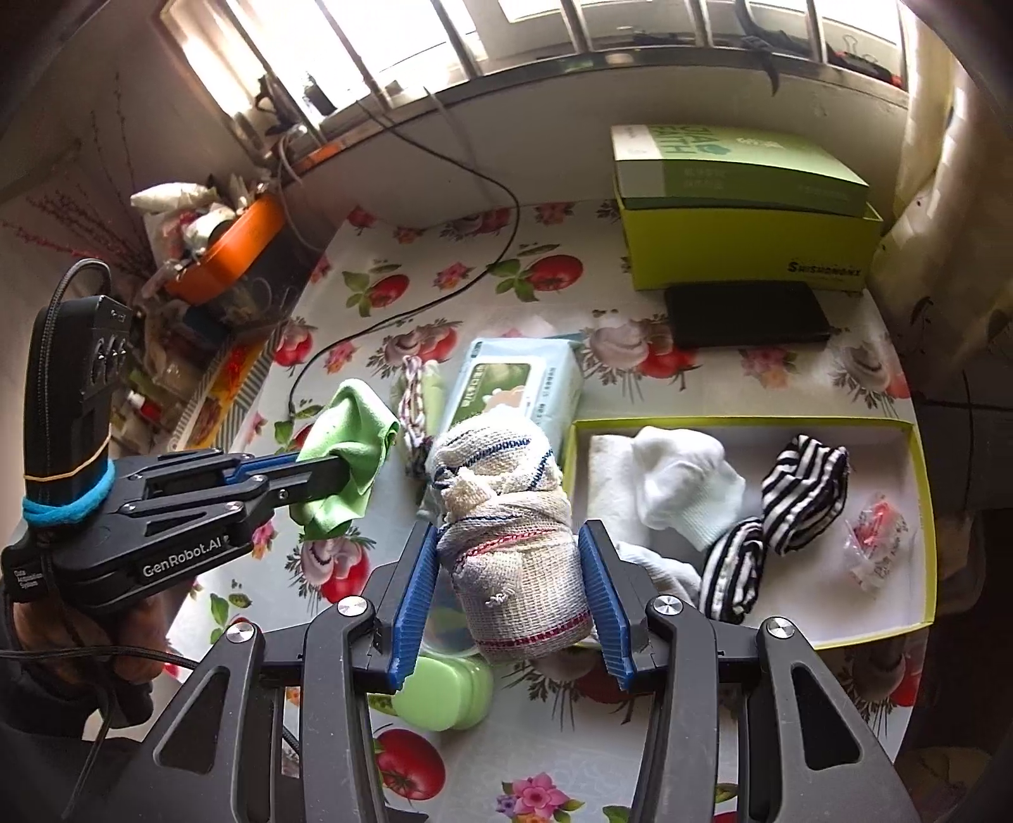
How wide do my fingers need to spread to hold the rolled woven towel near 507,539?
A. 1.6 inches
B. 0.8 inches
-> A
What distance separates the rolled woven towel near 507,539 from the camera?
A. 4.1 inches
B. 2.9 inches
-> A
